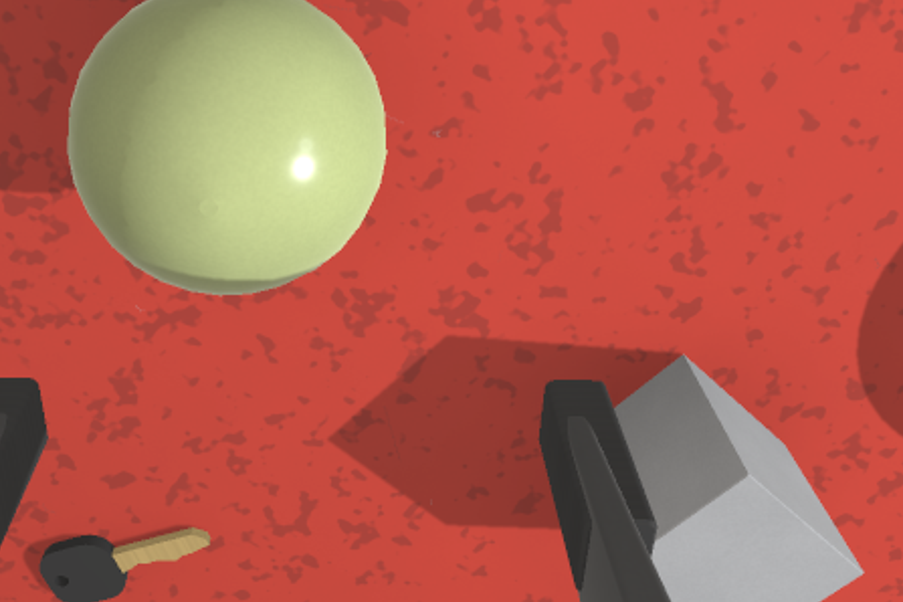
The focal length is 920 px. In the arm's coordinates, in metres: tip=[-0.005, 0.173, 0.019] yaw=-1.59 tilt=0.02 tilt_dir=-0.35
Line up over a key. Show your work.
Key: at (108, 564)
Where the gripper would land: (312, 213)
Gap right in the image ~ -0.056 m
Gap up in the image ~ -0.103 m
Image right, in the arm's axes = (cos(yaw), sin(yaw)) = (cos(-1.59), sin(-1.59)) = (-0.019, -1.000)
Image up, in the arm's axes = (-sin(yaw), cos(yaw)) = (1.000, -0.019)
Move = gap right * image right + gap up * image up = -0.056 * (-0.019, -1.000) + (-0.103) * (1.000, -0.019) = (-0.102, 0.058) m
Goal = tip + move = (-0.005, 0.173) + (-0.102, 0.058) = (-0.107, 0.231) m
Distance to move = sqrt((-0.102)**2 + 0.058**2) = 0.117 m
Already lined up (within 0.02 m)? 0.117 >= 0.02, so no
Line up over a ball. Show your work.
Ball: at (227, 136)
Where the gripper would land: (312, 213)
Gap right in the image ~ -0.010 m
Gap up in the image ~ 0.041 m
Image right, in the arm's axes = (cos(yaw), sin(yaw)) = (cos(-1.59), sin(-1.59)) = (-0.019, -1.000)
Image up, in the arm's axes = (-sin(yaw), cos(yaw)) = (1.000, -0.019)
Move = gap right * image right + gap up * image up = -0.010 * (-0.019, -1.000) + 0.041 * (1.000, -0.019) = (0.041, 0.009) m
Goal = tip + move = (-0.005, 0.173) + (0.041, 0.009) = (0.036, 0.182) m
Distance to move = sqrt(0.041**2 + 0.009**2) = 0.042 m
Already lined up (within 0.02 m)? 0.042 >= 0.02, so no
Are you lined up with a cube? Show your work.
Cube: at (728, 514)
Where the gripper would land: (312, 213)
Gap right in the image ~ 0.087 m
Gap up in the image ~ -0.048 m
Image right, in the arm's axes = (cos(yaw), sin(yaw)) = (cos(-1.59), sin(-1.59)) = (-0.019, -1.000)
Image up, in the arm's axes = (-sin(yaw), cos(yaw)) = (1.000, -0.019)
Move = gap right * image right + gap up * image up = 0.087 * (-0.019, -1.000) + (-0.048) * (1.000, -0.019) = (-0.050, -0.086) m
Goal = tip + move = (-0.005, 0.173) + (-0.050, -0.086) = (-0.055, 0.087) m
Distance to move = sqrt((-0.050)**2 + (-0.086)**2) = 0.099 m
Lined up (within 0.02 m)? 0.099 >= 0.02, so no
